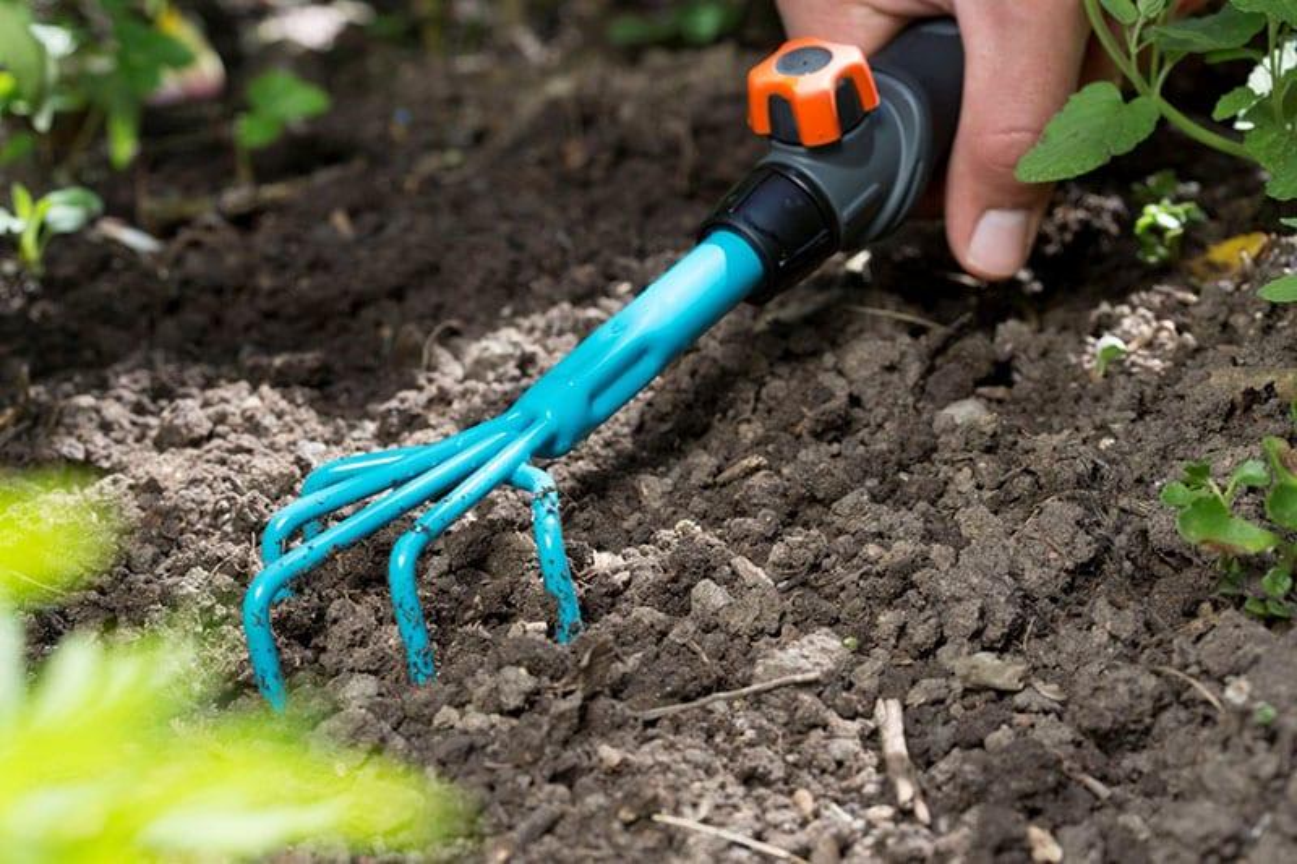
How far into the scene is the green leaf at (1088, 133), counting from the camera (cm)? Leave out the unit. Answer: 56.3
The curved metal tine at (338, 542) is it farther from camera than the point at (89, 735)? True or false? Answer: True
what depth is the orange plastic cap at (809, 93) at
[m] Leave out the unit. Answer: 0.571
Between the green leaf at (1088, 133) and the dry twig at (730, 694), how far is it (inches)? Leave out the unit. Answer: 6.9
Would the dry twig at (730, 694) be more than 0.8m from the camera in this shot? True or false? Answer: False
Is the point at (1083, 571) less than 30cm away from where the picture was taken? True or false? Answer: False
